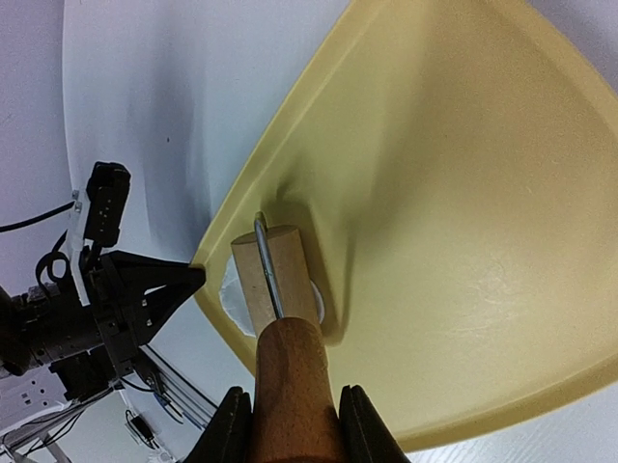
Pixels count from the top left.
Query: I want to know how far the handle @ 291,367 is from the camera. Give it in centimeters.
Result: 8.9 centimeters
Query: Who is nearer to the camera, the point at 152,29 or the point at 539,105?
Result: The point at 539,105
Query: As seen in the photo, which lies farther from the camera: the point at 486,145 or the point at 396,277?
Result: The point at 396,277
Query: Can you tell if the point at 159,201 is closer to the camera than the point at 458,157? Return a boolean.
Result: False
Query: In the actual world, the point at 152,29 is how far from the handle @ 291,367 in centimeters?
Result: 28.0 centimeters
